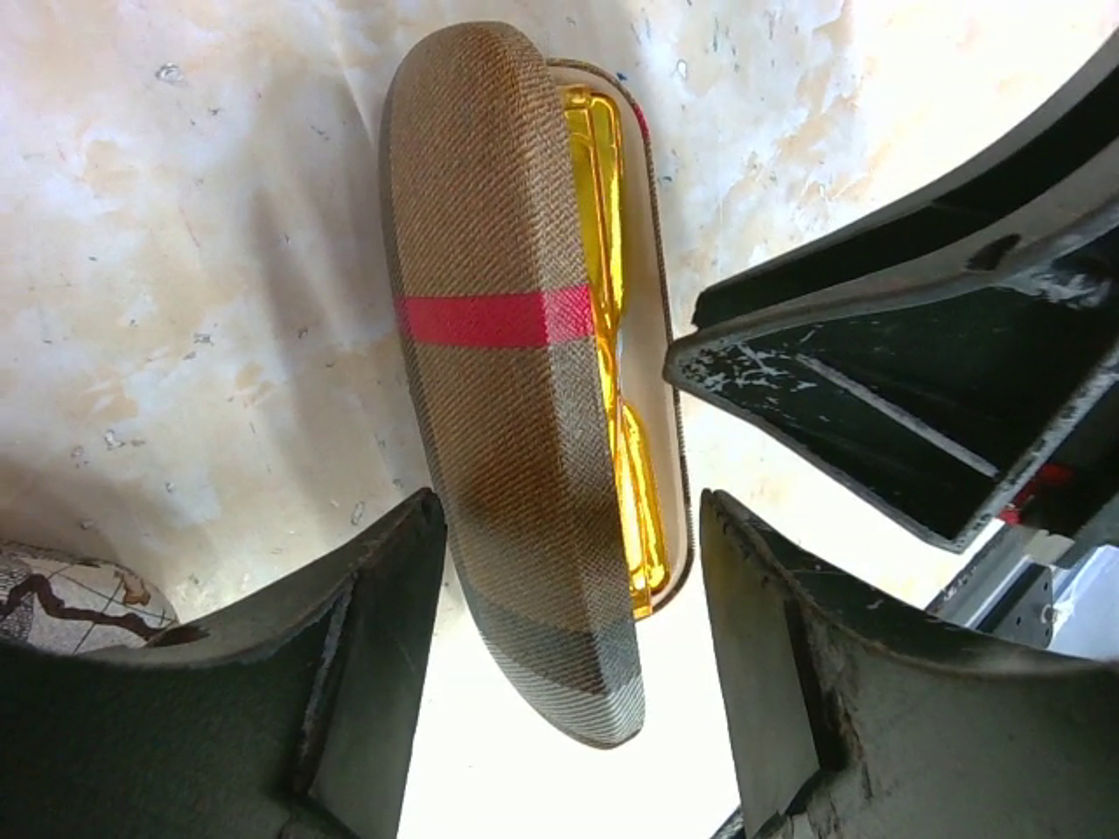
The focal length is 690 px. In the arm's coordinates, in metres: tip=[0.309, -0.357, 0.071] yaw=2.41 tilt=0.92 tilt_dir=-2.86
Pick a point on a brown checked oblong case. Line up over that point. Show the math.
Brown checked oblong case: pixel (495, 310)
Where the gripper would land: (572, 508)
Offset right in the picture ≈ -0.024 m
Offset up in the picture ≈ 0.042 m
Picture right, in the arm's axes = (cos(yaw), sin(yaw)) = (cos(2.41), sin(2.41)) = (-0.744, 0.668)
Picture up, in the arm's axes = (-sin(yaw), cos(yaw)) = (-0.668, -0.744)
Move = offset right * picture right + offset up * picture up = -0.024 * (-0.744, 0.668) + 0.042 * (-0.668, -0.744) = (-0.010, -0.047) m
Goal = tip + move = (0.309, -0.357) + (-0.010, -0.047) = (0.299, -0.404) m
Distance to move = sqrt((-0.010)^2 + (-0.047)^2) = 0.048 m
Lined up before the move (within 0.02 m)? 0.048 >= 0.02, so no
